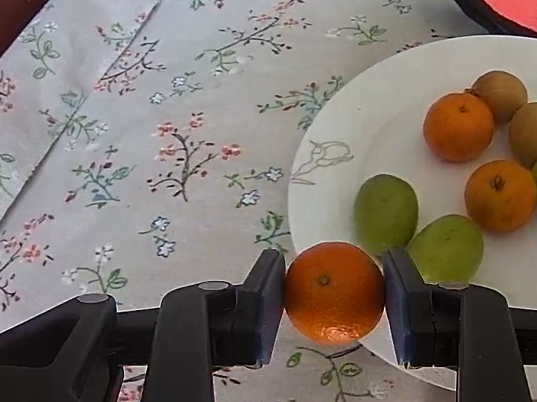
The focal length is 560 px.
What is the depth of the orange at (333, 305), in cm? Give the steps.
True size ≈ 2.8 cm
Edges: (333, 242), (333, 343)
Size in the image = 343 - 242 = 101 px
Distance = focal length · true size / size in the image = 560 · 2.8 / 101 = 15.5 cm
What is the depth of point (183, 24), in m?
0.383
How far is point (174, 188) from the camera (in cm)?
27.5
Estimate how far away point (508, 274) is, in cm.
22.0
